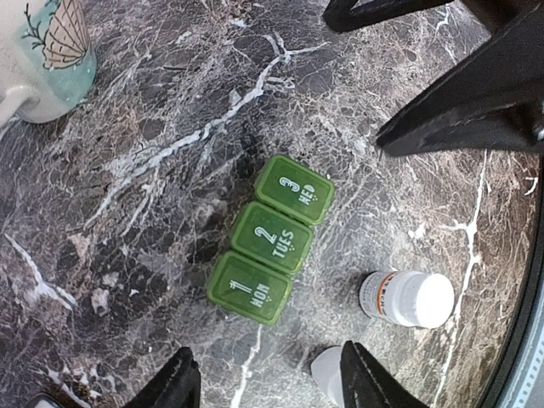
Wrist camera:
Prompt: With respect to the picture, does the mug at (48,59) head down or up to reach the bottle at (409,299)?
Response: Down

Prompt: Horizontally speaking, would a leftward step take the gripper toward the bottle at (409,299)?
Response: No

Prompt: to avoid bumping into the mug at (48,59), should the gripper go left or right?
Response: Right

